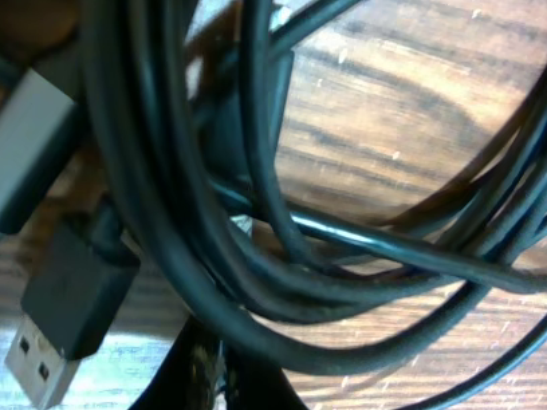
**Question:** What's the z-distance of the black USB plug at [78, 287] from the camera? I need it in inches.
**Answer:** Around 2.7 inches

**Question:** If you want to line up with the black USB plug at [78, 287], is it a left or a right move?
**Answer:** Left

**Question:** how far is the black USB plug at [78, 287] off the gripper line vertically in the hand cam
I need it in inches.
**Answer:** 1.1 inches up

